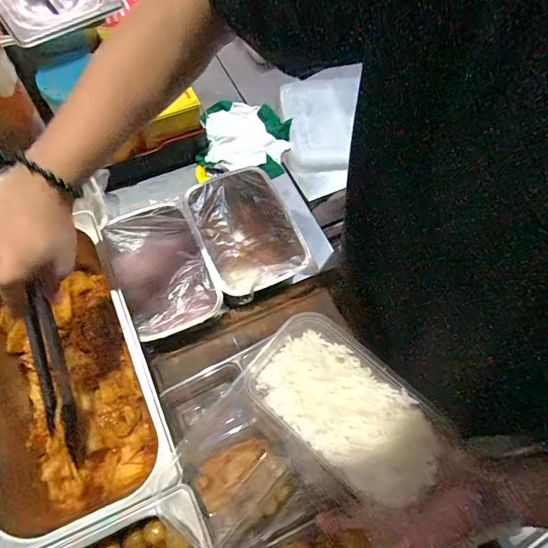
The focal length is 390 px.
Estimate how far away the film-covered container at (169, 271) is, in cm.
53.2
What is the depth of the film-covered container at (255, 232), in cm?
55.8
